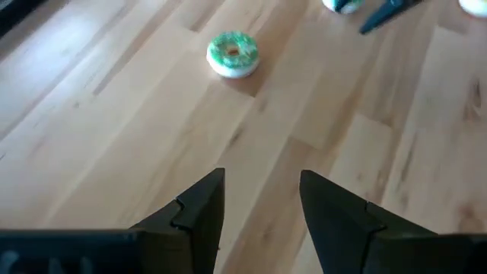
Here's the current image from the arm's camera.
Prompt: What would you say the width of the green donut is, in cm? Number only.
Response: 5

